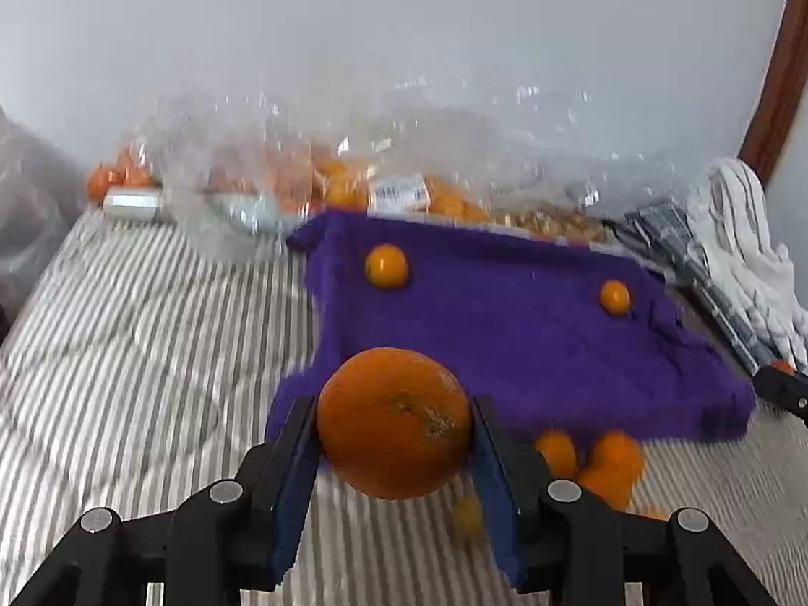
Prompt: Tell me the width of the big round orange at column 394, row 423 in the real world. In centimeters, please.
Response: Approximately 4 centimeters.

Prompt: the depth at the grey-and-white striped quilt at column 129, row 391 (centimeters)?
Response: About 23 centimeters.

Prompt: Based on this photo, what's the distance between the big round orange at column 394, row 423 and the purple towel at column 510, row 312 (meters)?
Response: roughly 0.29 meters

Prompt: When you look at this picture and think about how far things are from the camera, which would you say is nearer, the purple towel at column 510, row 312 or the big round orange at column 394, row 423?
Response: The big round orange is closer to the camera.

